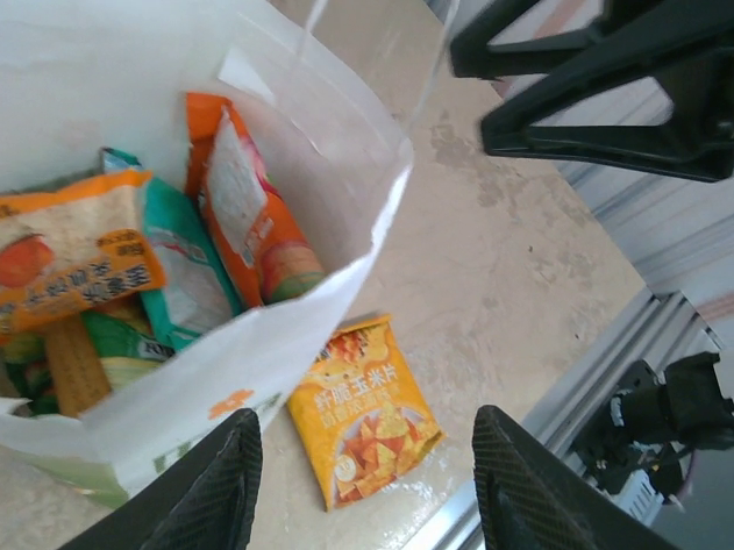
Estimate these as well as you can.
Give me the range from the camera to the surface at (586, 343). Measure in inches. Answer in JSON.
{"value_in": 23.6}

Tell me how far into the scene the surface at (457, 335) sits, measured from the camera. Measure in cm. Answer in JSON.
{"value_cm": 51.0}

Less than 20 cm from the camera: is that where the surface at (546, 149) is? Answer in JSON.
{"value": true}

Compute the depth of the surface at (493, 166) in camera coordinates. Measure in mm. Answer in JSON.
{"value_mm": 680}

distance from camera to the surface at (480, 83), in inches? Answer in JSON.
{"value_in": 30.4}

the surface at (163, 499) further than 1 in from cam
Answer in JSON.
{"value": true}

